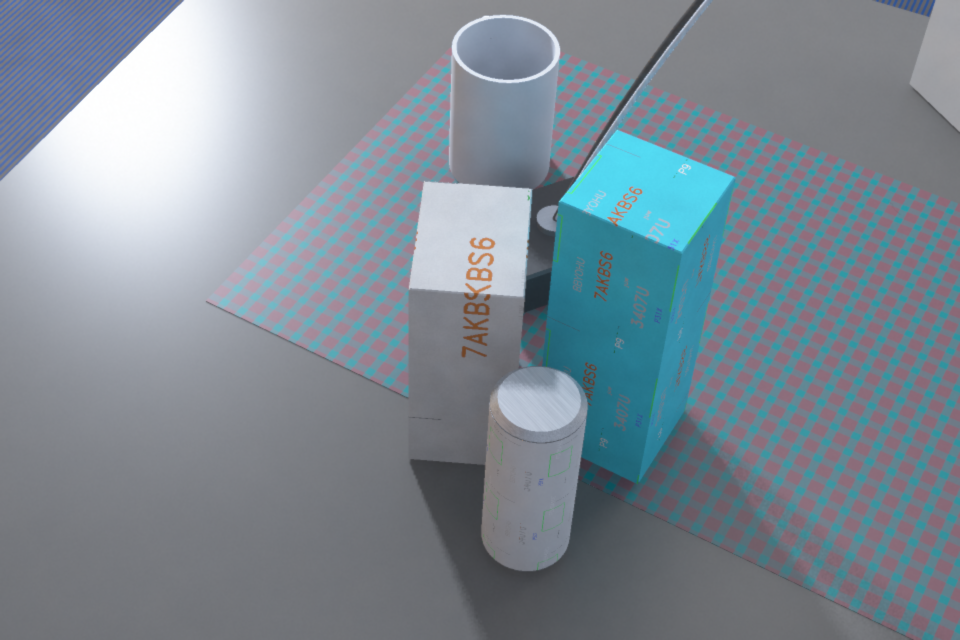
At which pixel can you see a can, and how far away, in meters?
[532, 466], 0.823 meters

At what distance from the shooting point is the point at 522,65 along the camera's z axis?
1.115m

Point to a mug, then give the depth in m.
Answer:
[502,111], 1.058 m

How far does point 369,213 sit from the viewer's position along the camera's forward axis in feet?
3.619

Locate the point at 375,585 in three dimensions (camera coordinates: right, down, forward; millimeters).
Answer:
(-61, 156, 896)

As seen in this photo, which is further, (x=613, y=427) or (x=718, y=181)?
(x=613, y=427)

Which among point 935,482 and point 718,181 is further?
point 935,482

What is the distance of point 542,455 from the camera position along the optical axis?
2.677 feet

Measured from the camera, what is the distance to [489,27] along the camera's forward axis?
3.581ft

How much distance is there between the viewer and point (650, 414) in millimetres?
898

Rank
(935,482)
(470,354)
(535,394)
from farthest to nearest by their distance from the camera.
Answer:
(935,482) → (470,354) → (535,394)

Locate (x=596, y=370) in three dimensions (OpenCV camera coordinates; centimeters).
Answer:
(6.9, 3.0, 89.7)

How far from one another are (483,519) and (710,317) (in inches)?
9.69

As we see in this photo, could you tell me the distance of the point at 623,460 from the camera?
941 millimetres

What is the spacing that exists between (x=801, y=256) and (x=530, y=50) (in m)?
0.245

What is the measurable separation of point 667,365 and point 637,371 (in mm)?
18

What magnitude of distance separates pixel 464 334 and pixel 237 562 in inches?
7.67

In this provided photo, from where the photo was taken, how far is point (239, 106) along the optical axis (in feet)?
3.863

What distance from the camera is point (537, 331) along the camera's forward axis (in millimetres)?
1033
